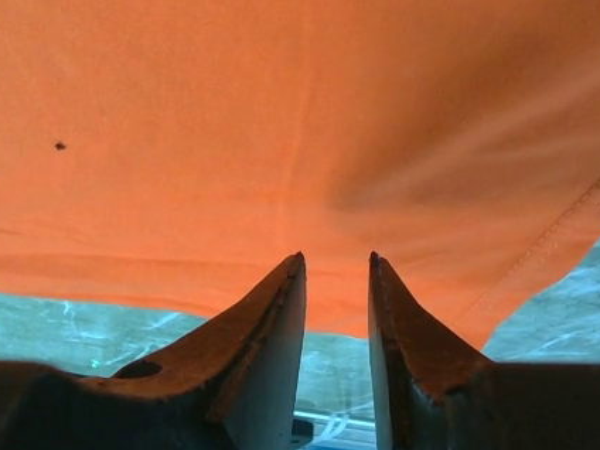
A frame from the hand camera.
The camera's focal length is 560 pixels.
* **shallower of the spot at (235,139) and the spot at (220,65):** The spot at (220,65).
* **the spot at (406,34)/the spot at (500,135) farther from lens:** The spot at (500,135).
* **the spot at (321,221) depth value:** 0.176m.
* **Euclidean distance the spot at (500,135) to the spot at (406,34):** 0.041m.
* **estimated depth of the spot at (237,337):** 0.093m.
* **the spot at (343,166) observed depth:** 0.153m.
